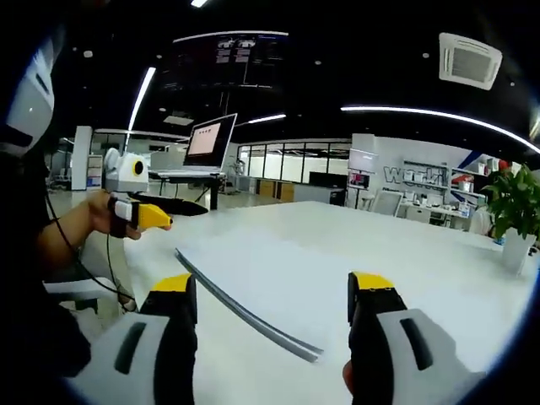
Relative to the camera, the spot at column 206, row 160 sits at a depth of 69.1 cm.
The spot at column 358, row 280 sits 9.4 cm from the camera.
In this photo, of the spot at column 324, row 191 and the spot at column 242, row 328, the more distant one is the spot at column 324, row 191.
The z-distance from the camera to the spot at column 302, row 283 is 23.0 cm.
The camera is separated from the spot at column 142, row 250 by 27.5 cm.
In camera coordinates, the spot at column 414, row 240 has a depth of 47.9 cm.
